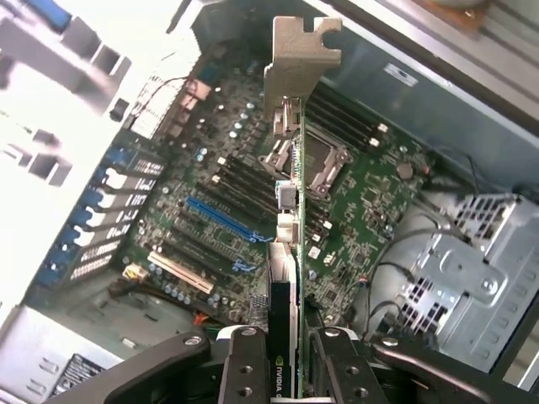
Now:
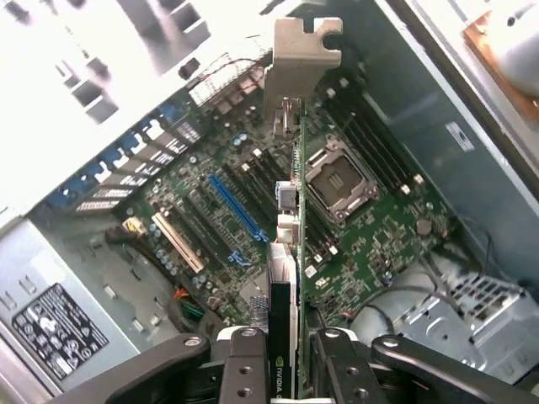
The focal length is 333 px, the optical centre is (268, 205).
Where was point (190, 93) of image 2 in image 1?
[134, 130]
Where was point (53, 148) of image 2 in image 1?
[33, 228]
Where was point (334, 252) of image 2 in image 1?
[329, 226]
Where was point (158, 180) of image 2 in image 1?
[141, 221]
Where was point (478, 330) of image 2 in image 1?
[488, 249]
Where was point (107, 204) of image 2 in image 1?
[101, 262]
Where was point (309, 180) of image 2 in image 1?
[281, 168]
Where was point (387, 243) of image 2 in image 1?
[377, 199]
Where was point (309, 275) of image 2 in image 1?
[315, 256]
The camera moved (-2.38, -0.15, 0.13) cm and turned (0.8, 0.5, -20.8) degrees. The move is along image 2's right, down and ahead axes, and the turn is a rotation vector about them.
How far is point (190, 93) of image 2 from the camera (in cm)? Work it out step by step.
Match in image 1: (134, 130)
Lens distortion: small
With the camera's turn undone = (134, 130) rotated by (-0.8, -0.5, 20.8) degrees = (166, 91)
Disparity in x = 166 - 190 = -24 px
Pixels from centre = 166 - 268 = -102 px
Depth = (focal length * move right - pixels from centre * move ahead) / disparity = (333 * (-2.38) - (-102) * 0.13) / (-24) = (-792.54 - (-13.26)) / (-24) = -779.28 / (-24) = 32.5 cm
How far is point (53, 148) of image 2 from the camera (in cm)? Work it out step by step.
Match in image 1: (33, 228)
Lens distortion: small
With the camera's turn undone = (33, 228) rotated by (-0.8, -0.5, 20.8) degrees = (35, 147)
Disparity in x = 35 - 53 = -18 px
Pixels from centre = 35 - 268 = -233 px
Depth = (focal length * move right - pixels from centre * move ahead) / disparity = (333 * (-2.38) - (-233) * 0.13) / (-18) = (-792.54 - (-30.29)) / (-18) = -762.25 / (-18) = 42.3 cm
